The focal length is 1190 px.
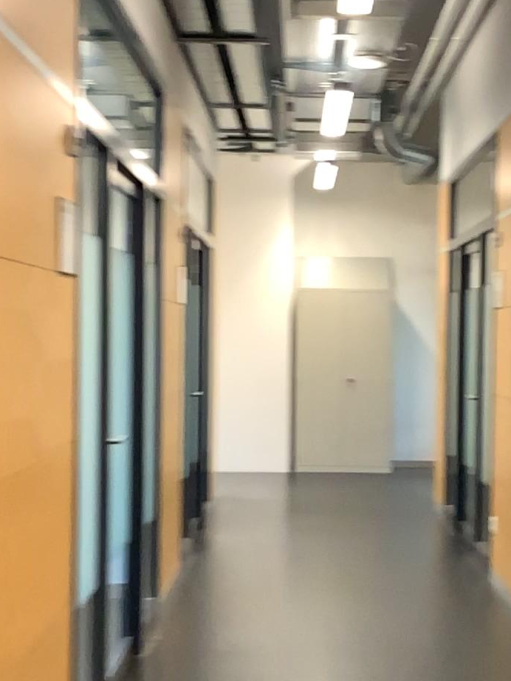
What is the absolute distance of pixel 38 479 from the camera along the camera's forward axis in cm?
323

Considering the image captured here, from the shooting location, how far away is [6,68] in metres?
2.89

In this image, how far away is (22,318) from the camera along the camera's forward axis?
3.10m

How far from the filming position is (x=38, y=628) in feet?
10.5

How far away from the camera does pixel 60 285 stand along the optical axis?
11.2 ft
